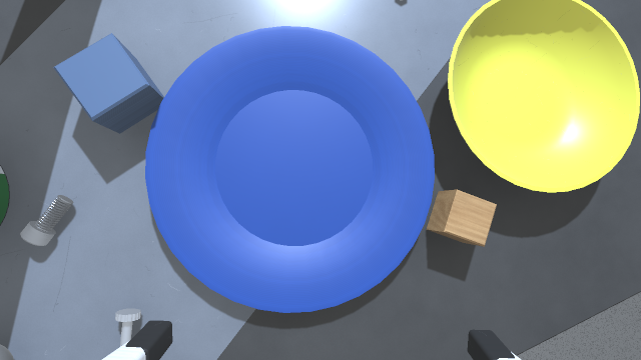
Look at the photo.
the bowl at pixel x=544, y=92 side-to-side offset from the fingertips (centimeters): right by 17.4
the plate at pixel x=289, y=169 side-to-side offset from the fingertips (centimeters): left by 2.3
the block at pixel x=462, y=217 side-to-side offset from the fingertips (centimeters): right by 9.3
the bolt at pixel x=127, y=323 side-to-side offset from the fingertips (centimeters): left by 12.3
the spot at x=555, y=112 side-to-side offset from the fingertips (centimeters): right by 18.3
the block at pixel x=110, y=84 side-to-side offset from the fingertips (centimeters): left by 12.3
